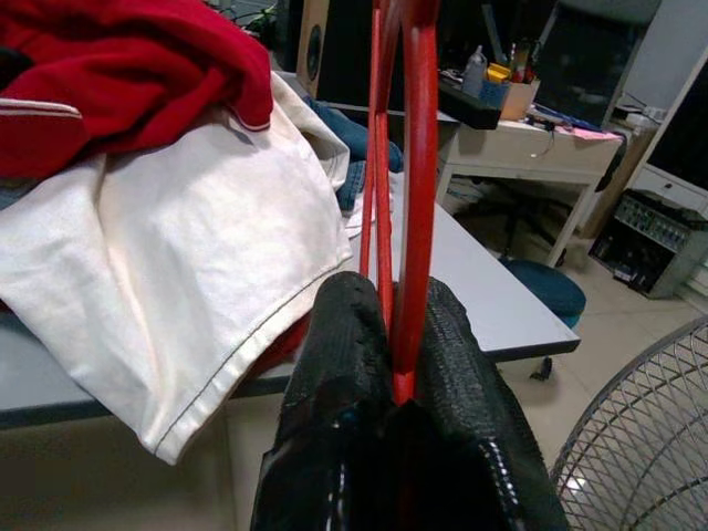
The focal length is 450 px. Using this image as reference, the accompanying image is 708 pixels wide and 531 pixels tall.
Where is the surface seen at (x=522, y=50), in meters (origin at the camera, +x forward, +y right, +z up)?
(1.075, 0.414, 0.509)

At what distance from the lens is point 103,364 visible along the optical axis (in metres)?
0.246

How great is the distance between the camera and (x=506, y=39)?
43.24 inches

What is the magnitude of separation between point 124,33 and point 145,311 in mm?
181

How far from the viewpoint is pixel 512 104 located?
3.603ft

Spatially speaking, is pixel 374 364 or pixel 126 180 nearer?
pixel 374 364

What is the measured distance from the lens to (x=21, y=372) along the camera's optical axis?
0.261m

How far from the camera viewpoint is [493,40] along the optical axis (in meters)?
1.071

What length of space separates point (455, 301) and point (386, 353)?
1.8 centimetres

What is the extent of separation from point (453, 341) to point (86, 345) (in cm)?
24.3

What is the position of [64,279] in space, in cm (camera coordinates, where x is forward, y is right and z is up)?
(24.8, -15.9, -1.0)

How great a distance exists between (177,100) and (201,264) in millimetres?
126

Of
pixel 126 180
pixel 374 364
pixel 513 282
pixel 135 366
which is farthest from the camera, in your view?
pixel 513 282

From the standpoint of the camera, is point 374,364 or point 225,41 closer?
point 374,364

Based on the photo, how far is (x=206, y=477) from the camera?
89.3 cm

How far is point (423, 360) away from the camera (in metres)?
0.065

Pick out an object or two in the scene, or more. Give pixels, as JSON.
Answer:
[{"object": "red hanger", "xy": [406, 199]}]

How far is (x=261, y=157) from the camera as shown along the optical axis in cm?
34.9
